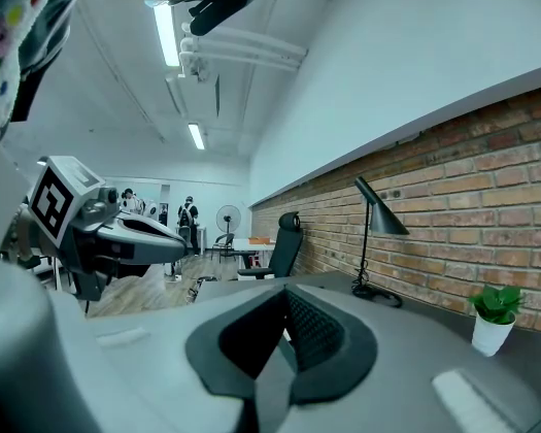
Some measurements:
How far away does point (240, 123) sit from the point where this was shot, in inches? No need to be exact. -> The depth is 125in.
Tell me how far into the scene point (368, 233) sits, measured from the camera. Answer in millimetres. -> Roughly 737mm.
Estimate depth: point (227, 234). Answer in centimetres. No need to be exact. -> That's 424cm.
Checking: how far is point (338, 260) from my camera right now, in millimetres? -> It's 964mm away.
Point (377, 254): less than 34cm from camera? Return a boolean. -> False
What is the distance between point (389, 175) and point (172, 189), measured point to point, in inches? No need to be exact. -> They're about 204in apart.
